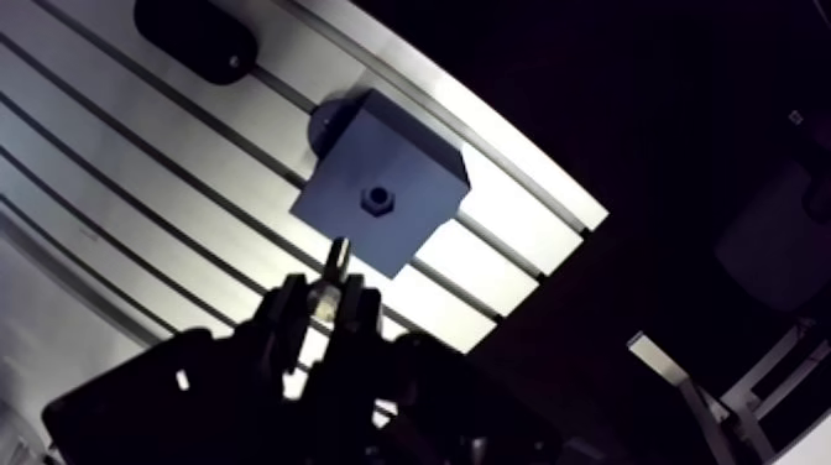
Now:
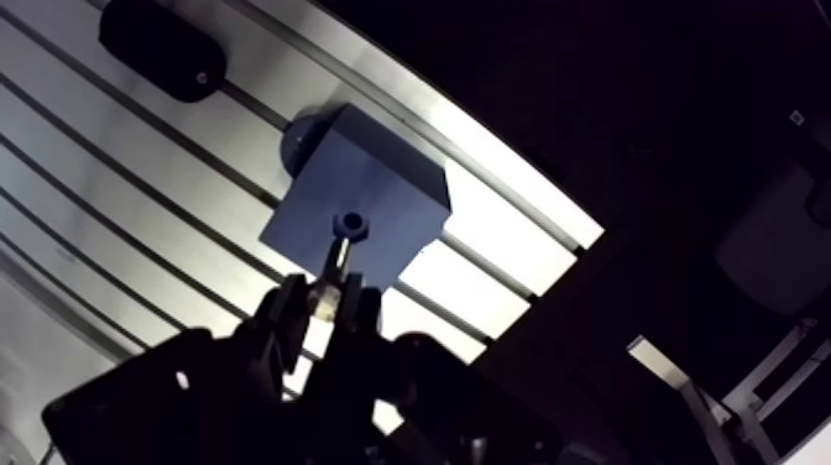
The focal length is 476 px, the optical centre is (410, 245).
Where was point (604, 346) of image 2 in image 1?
[604, 341]
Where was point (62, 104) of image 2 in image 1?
[92, 86]
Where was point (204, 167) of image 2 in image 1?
[232, 148]
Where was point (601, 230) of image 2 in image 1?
[606, 213]
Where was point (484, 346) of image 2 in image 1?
[494, 324]
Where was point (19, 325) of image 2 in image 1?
[36, 305]
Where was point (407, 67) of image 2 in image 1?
[428, 57]
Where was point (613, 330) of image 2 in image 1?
[613, 324]
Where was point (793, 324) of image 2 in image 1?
[791, 324]
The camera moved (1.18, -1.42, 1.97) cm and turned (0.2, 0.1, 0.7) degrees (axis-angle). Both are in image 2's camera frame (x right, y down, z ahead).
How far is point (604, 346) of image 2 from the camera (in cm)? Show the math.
Same point in image 1: (604, 341)
Lens distortion: too large to triangulate
Depth ≈ 158.2 cm
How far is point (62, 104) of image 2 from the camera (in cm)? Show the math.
Same point in image 1: (92, 86)
Lens distortion: too large to triangulate
Depth ≈ 27.4 cm
